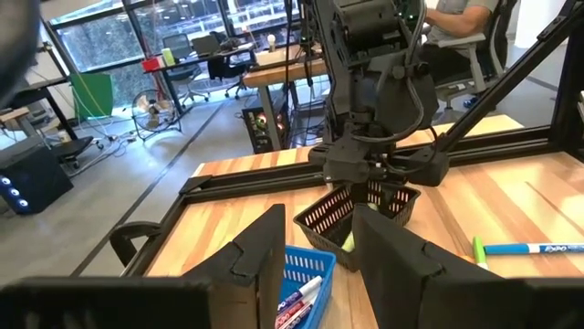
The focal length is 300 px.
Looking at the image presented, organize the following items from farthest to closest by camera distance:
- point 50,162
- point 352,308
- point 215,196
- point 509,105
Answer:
1. point 50,162
2. point 509,105
3. point 215,196
4. point 352,308

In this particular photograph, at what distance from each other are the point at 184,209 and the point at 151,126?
4.066m

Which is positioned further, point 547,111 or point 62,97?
point 62,97

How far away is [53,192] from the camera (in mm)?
2989

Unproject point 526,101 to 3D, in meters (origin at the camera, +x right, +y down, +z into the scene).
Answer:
(2.032, -0.569, 2.548)

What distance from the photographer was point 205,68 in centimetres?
463.8

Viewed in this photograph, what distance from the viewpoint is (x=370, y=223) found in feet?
0.290

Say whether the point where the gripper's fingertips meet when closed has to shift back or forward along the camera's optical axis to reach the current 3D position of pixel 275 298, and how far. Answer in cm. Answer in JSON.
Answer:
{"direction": "back", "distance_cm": 2.7}

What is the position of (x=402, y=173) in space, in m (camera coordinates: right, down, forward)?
(0.130, 0.007, 0.353)

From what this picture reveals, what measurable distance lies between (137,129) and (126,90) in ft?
2.652

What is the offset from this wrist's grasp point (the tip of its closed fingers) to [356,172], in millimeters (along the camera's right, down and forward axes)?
(61, -13, 229)

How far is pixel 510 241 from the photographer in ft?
1.235

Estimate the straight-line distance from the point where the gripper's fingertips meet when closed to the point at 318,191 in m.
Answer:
0.467

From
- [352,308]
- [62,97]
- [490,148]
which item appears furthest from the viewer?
[62,97]

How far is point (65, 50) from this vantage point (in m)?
4.283

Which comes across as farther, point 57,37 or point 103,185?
point 57,37

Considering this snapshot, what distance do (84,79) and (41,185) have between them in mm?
1960

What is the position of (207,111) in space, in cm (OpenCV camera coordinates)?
(-137.5, -88.0, 470.6)

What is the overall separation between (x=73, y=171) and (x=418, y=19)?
4304 mm

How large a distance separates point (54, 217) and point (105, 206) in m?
0.509

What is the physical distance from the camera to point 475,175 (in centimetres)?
50.6

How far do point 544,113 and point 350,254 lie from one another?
9.058ft

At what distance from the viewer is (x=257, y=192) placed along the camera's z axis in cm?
60.9

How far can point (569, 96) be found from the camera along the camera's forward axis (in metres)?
0.465

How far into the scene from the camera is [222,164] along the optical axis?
78.5cm

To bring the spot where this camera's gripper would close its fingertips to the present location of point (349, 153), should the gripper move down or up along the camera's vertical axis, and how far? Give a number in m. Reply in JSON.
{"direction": "up", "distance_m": 0.036}

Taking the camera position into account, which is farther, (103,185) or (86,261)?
(103,185)
